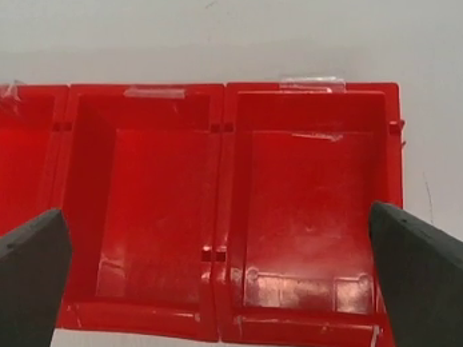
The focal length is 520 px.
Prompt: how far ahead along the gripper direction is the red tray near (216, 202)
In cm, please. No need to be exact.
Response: 12

